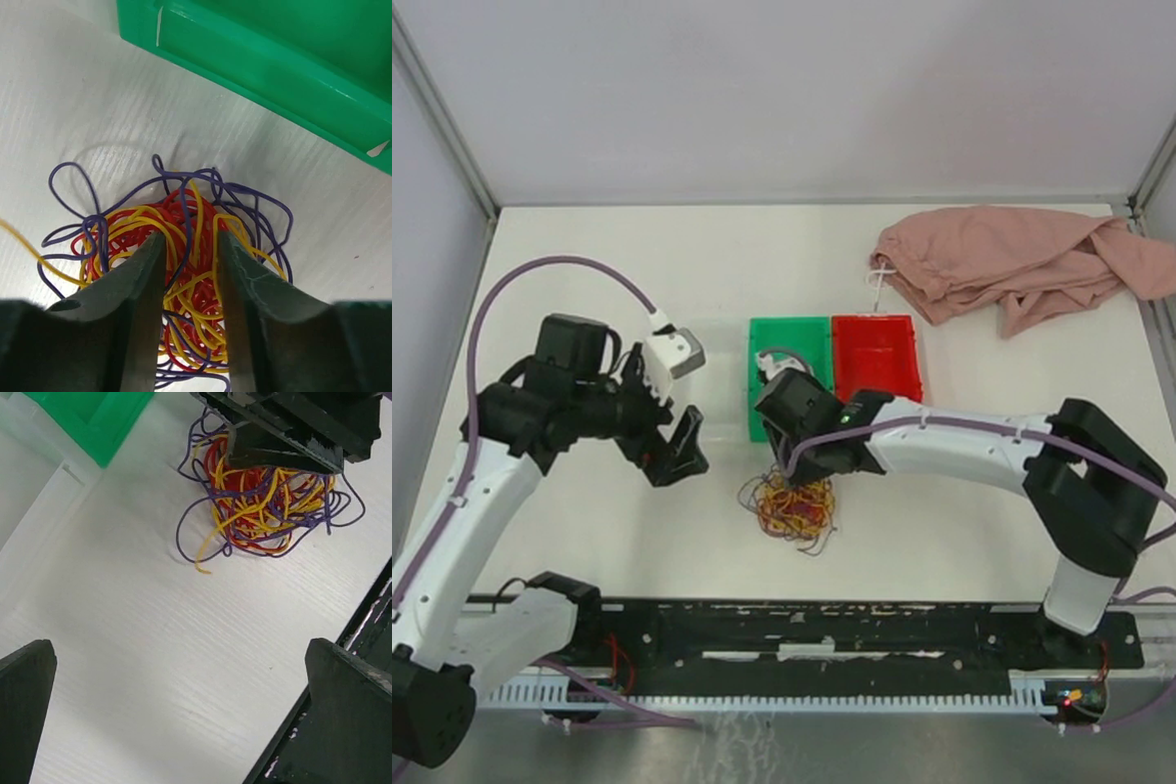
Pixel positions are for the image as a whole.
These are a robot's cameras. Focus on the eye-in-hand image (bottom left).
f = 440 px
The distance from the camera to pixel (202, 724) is 330 mm.
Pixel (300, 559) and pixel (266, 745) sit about 146 mm from each other.
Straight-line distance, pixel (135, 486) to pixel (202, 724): 181 mm.
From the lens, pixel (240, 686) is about 335 mm away.
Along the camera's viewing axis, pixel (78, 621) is 308 mm out.
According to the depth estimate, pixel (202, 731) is 331 mm from the camera.
